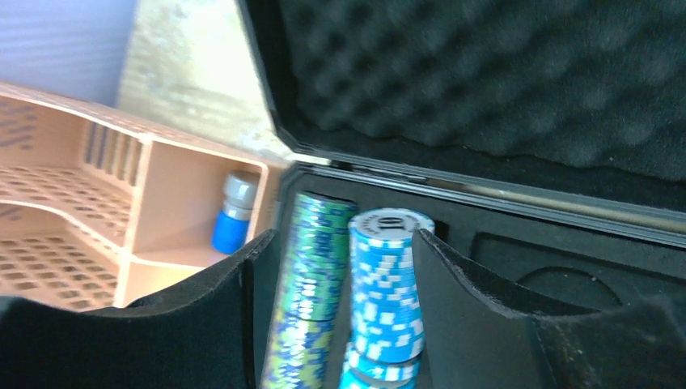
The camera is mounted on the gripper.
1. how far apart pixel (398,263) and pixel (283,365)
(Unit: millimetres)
98 mm
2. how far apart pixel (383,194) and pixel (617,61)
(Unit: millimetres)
113 mm
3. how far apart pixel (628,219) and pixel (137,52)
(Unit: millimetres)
448 mm
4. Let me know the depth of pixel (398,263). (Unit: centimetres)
16.0 cm
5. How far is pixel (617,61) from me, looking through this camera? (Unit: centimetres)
12.7 cm
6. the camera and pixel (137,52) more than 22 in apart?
nope
